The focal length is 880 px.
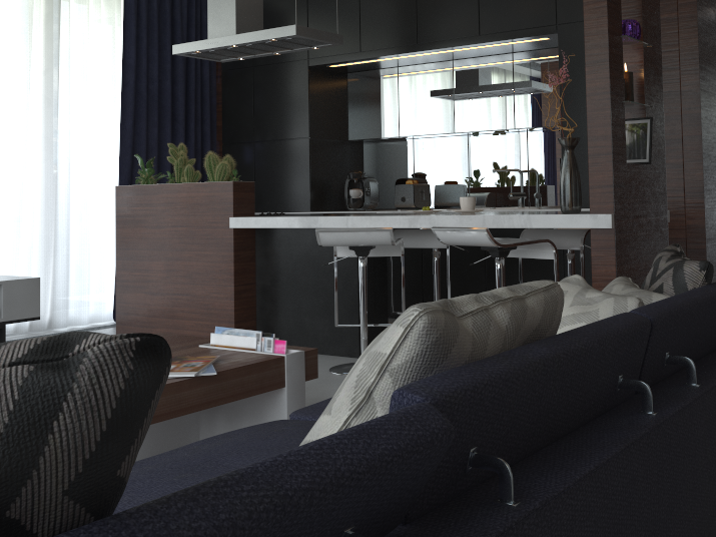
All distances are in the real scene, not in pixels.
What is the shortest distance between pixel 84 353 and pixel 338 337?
166 inches

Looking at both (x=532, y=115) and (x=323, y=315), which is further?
(x=532, y=115)

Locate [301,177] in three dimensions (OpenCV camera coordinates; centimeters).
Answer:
(-43, -69, 674)

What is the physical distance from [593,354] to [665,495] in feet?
1.00

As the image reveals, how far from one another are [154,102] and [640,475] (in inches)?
229

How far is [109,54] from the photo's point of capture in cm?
642

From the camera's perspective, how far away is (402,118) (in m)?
6.71

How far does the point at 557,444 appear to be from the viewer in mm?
1454

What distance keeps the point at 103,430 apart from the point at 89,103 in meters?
6.01

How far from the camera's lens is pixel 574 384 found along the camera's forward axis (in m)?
1.46

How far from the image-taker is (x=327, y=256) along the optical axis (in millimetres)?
4899

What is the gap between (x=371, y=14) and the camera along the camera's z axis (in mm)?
6237

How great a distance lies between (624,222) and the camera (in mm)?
3808

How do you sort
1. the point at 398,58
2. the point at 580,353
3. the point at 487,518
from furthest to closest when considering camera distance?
the point at 398,58 > the point at 580,353 > the point at 487,518

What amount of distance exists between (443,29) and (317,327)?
229 cm

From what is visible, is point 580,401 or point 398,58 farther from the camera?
point 398,58

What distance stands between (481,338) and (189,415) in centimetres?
205

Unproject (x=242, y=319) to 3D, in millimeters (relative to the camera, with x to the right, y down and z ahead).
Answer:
(-653, 280, 5166)

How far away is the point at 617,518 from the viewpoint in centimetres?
140

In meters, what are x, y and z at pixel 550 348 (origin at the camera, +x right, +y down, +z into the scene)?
(0.30, 0.12, 1.39)

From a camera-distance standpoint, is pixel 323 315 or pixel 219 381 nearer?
pixel 219 381

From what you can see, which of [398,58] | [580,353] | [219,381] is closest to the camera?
[580,353]

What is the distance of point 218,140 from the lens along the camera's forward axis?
7.26 meters
